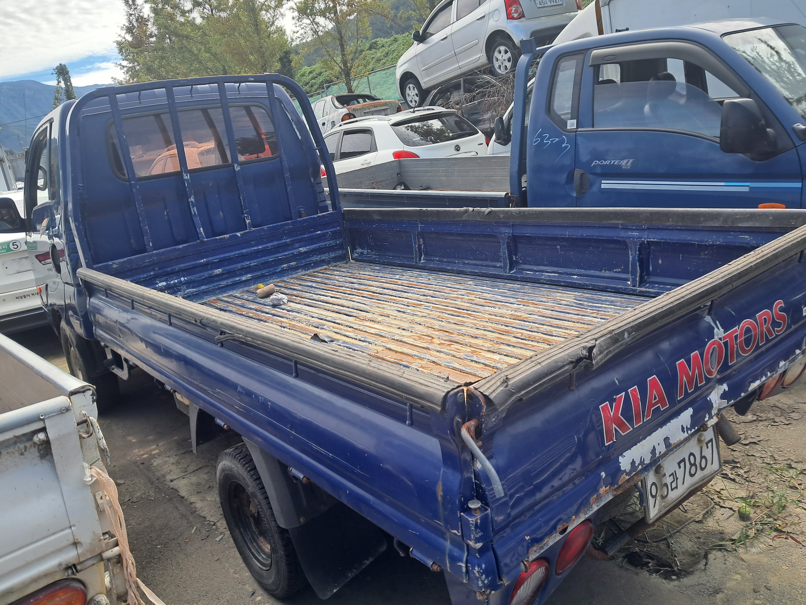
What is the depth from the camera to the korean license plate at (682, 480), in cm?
165.1
